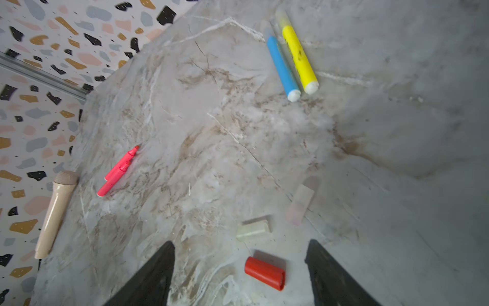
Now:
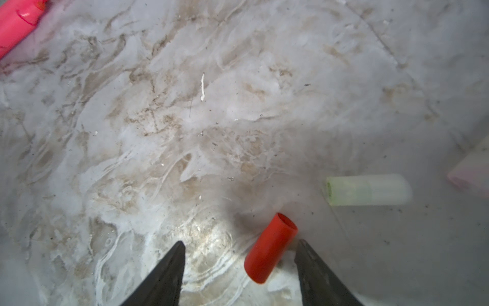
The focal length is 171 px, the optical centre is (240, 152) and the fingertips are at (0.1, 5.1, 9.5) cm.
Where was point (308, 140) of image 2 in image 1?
[232, 208]
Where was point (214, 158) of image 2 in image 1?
[195, 225]
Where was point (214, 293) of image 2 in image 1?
out of view
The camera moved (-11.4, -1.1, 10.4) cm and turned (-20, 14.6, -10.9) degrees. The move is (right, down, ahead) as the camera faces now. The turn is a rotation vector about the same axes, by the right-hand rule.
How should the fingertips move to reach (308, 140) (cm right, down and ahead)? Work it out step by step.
Same point in image 1: (232, 208)
Lens distortion: small
Corrected for the turn = (232, 208) rotated by (20, -14.6, 10.9) degrees = (183, 141)
Parallax in x = 183 - 308 = -125 px
Pixels from centre = 183 - 240 = -57 px
Depth = (focal length · move right - pixels from centre · move ahead) / parallax = (171 · (-11.4) - (-57) · 10.4) / (-125) = (-1949.4 - (-592.8)) / (-125) = -1356.6 / (-125) = 10.9 cm
Right of the camera = (x - centre x) · depth / focal length = (308 - 240) · 10.9 / 171 = 4.3 cm
Down from the camera = (y - centre y) · depth / focal length = (140 - 152) · 10.9 / 171 = -0.8 cm
Offset = (right, down, depth) - fingertips = (4.3, -0.8, 10.9) - (0.1, 5.1, 9.5) = (4.2, -5.9, 1.4) cm
Between the fingers? no
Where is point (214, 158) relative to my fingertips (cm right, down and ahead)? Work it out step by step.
Same point in image 1: (195, 225)
Lens distortion: small
Corrected for the turn = (195, 225) rotated by (20, -14.6, 10.9) degrees = (141, 151)
Parallax in x = 141 - 214 = -73 px
Pixels from centre = 141 - 240 = -99 px
Depth = (focal length · move right - pixels from centre · move ahead) / parallax = (171 · (-11.4) - (-99) · 10.4) / (-73) = (-1949.4 - (-1029.6)) / (-73) = -919.8 / (-73) = 12.6 cm
Right of the camera = (x - centre x) · depth / focal length = (214 - 240) · 12.6 / 171 = -1.9 cm
Down from the camera = (y - centre y) · depth / focal length = (158 - 152) · 12.6 / 171 = 0.4 cm
Offset = (right, down, depth) - fingertips = (-1.9, 0.4, 12.6) - (0.1, 5.1, 9.5) = (-2.0, -4.7, 3.1) cm
Between the fingers? no
